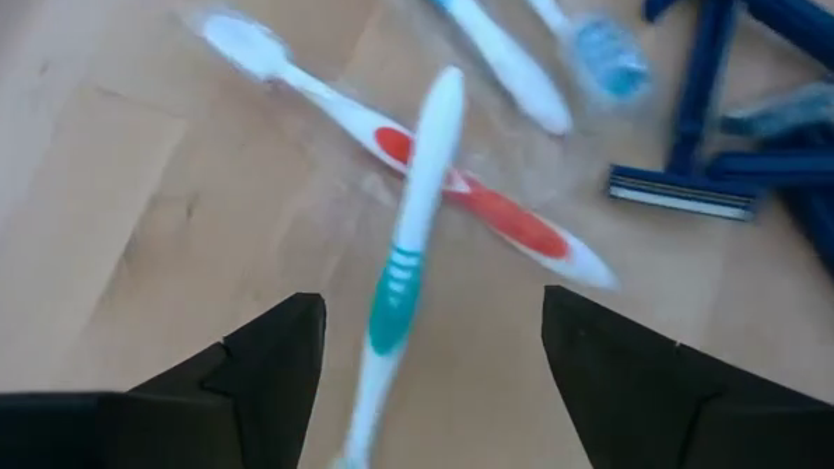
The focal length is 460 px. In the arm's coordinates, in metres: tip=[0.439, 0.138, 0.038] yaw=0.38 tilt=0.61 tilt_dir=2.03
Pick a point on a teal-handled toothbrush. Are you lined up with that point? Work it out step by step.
Teal-handled toothbrush: at (403, 251)
Going straight down, the gripper lands at: (428, 311)
Error right in the image ≈ -0.007 m
Error up in the image ≈ 0.017 m
Image right, in the arm's axes = (cos(yaw), sin(yaw)) = (cos(0.38), sin(0.38)) = (0.929, 0.371)
Image up, in the arm's axes = (-sin(yaw), cos(yaw)) = (-0.371, 0.929)
Move = error right * image right + error up * image up = -0.007 * (0.929, 0.371) + 0.017 * (-0.371, 0.929) = (-0.013, 0.013) m
Goal = tip + move = (0.439, 0.138) + (-0.013, 0.013) = (0.426, 0.151) m
Length of the move = sqrt((-0.013)^2 + 0.013^2) = 0.018 m
Lined up (within 0.02 m)? 0.018 < 0.02, so yes
